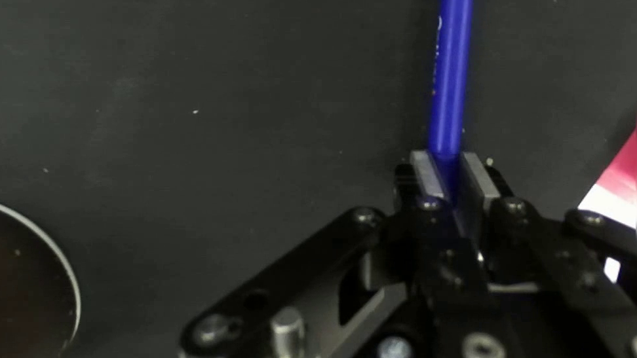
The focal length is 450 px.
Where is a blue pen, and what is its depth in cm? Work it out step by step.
Location: (455, 36)
Edges: (438, 28), (470, 31)
Span in the image = √((470 - 438)² + (31 - 28)²) = 32 px
True span ≈ 1.1 cm
Depth = focal length · true span / span in the image = 450 · 1.1 / 32 = 15.5 cm
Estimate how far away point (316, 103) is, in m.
0.163
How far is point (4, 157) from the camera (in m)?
0.164
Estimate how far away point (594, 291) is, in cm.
8.5
